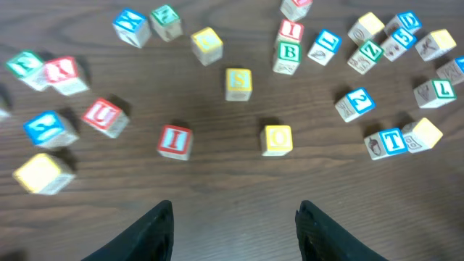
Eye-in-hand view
the yellow cube at (x=44, y=176) lateral position vs fingertips	left by 18.7 cm
the yellow cube at (x=44, y=176) approach depth from fingertips	11.6 cm
